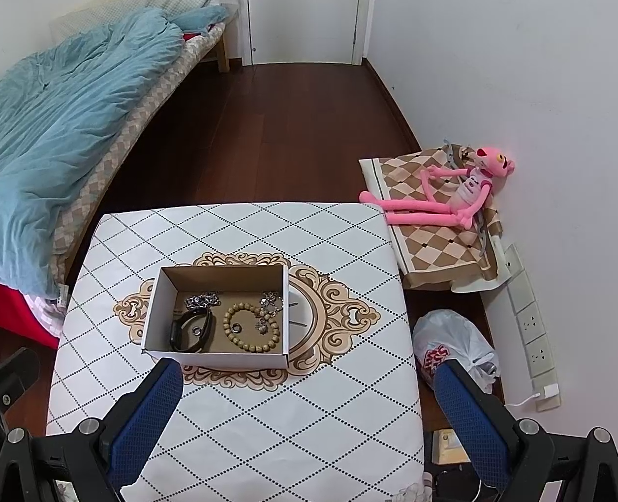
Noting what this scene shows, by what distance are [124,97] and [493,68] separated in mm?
1082

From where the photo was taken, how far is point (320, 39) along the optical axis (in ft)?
6.20

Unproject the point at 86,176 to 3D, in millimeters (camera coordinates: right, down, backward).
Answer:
(-542, -194, -581)

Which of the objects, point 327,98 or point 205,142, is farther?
point 327,98

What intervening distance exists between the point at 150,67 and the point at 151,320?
0.95 metres

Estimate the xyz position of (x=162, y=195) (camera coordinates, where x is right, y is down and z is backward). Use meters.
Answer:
(-0.617, -0.241, -1.160)

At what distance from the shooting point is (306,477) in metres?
0.29

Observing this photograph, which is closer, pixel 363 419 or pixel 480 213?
pixel 363 419

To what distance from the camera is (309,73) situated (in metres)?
1.93

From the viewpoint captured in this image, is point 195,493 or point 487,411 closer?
point 487,411

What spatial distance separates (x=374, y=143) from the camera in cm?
141.0

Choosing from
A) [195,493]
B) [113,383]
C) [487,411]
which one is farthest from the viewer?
[113,383]

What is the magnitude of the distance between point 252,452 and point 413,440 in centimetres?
20.5

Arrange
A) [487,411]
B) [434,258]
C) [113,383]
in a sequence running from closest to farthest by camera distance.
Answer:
1. [487,411]
2. [113,383]
3. [434,258]

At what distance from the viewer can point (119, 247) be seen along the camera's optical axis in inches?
18.73

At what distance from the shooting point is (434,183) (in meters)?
0.88

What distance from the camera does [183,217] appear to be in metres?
0.52

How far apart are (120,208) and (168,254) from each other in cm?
89.1

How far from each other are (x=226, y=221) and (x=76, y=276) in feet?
1.48

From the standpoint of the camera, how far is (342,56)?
202.5 centimetres

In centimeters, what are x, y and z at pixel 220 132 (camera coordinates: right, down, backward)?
(-45.1, -61.3, -143.3)

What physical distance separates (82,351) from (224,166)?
1.05 m

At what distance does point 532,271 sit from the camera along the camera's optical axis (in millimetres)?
596
